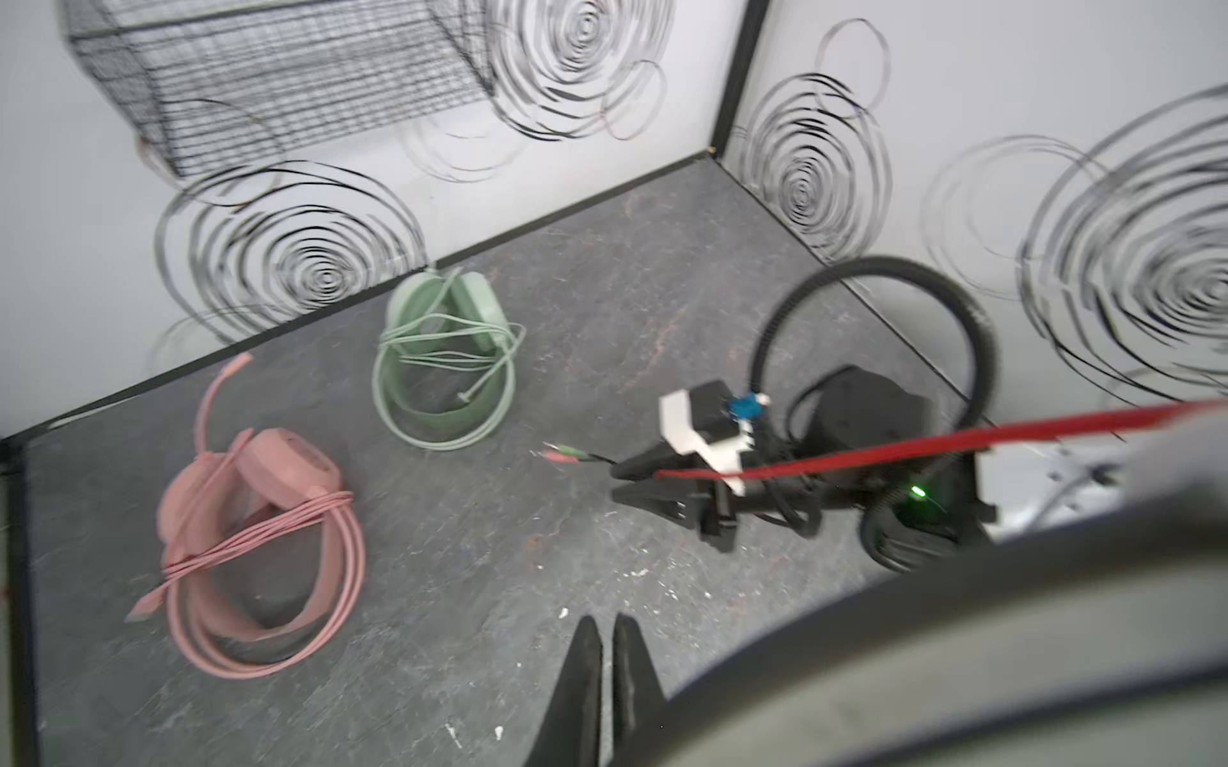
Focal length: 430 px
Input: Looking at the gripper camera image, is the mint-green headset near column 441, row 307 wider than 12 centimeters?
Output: yes
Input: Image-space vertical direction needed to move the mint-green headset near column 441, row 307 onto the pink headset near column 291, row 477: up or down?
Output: down
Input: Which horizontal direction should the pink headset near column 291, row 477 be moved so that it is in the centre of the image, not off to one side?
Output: right
